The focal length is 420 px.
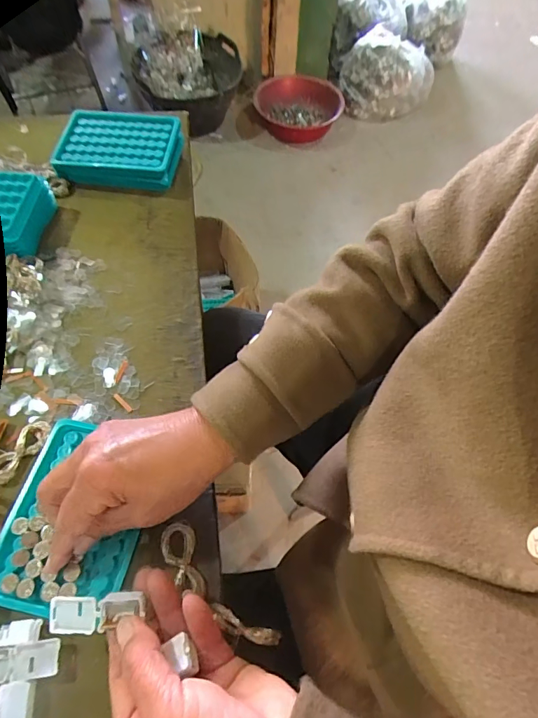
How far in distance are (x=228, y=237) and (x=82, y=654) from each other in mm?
946

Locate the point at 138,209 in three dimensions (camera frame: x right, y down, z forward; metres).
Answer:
(-0.145, -0.166, 0.464)

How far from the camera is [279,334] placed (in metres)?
0.290

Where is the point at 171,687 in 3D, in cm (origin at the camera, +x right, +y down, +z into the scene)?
(-4.7, 16.0, 20.4)

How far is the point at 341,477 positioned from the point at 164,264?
0.273m

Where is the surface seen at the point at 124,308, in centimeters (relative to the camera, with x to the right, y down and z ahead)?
(-13.9, -4.8, 40.2)

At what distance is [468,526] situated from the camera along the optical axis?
19.9 cm

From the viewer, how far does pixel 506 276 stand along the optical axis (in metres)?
0.180

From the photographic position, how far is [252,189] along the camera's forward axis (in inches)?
58.29

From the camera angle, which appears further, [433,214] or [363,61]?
[363,61]

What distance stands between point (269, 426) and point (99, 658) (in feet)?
0.607

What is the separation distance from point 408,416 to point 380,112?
1930mm

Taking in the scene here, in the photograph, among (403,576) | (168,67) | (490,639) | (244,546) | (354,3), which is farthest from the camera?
(354,3)

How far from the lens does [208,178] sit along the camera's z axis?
1.470 m

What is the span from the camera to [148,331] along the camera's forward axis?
39.1cm

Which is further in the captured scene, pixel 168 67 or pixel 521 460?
pixel 168 67

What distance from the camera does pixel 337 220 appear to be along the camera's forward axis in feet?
4.927

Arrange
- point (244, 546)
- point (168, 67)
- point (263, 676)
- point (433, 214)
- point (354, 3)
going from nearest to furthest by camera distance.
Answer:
1. point (263, 676)
2. point (433, 214)
3. point (244, 546)
4. point (168, 67)
5. point (354, 3)

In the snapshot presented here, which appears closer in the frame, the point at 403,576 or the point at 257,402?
the point at 403,576

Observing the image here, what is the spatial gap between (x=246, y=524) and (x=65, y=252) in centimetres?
70.7

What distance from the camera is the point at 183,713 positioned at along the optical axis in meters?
0.193

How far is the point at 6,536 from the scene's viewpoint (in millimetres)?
293

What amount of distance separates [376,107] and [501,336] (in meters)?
1.918
